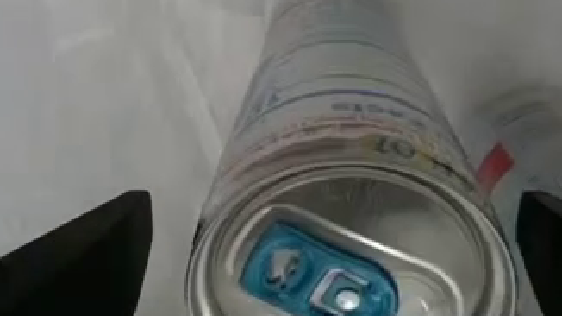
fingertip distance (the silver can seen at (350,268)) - 0.024 meters
